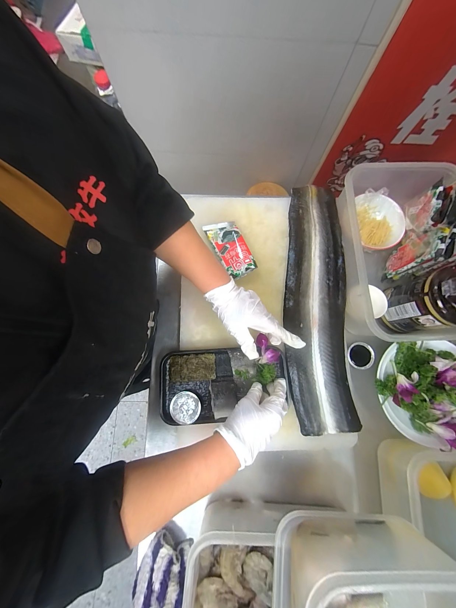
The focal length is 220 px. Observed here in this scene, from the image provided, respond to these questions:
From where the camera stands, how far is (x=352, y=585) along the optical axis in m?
0.207

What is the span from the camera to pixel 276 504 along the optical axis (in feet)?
1.328

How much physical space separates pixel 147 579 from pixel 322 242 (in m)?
0.696

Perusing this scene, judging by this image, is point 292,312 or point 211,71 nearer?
point 292,312

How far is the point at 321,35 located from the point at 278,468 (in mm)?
1113

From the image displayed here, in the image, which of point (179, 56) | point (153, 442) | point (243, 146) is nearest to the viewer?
point (153, 442)

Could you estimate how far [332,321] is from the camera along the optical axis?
17.60 inches

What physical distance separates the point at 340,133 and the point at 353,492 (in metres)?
1.229

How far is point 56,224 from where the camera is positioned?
161mm

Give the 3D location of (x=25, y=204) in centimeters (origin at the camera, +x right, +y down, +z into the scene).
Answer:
(-13.4, -6.6, 14.4)

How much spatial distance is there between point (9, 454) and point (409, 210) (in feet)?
2.123

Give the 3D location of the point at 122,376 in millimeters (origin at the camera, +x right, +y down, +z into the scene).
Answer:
(-115, 78, 235)

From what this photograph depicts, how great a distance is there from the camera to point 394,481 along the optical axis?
1.240ft

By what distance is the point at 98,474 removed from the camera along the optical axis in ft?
0.891

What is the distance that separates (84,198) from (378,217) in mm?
568

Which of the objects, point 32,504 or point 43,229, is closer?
point 43,229

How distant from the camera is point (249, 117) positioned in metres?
0.888

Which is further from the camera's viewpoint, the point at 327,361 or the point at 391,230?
the point at 391,230

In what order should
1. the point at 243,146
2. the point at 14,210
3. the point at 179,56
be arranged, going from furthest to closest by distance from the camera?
the point at 243,146 > the point at 179,56 > the point at 14,210

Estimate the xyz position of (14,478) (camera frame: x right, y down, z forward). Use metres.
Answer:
(-0.156, 0.128, 0.159)

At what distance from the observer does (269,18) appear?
0.602 m

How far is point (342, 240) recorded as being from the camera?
1.516 ft

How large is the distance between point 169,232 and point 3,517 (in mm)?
305
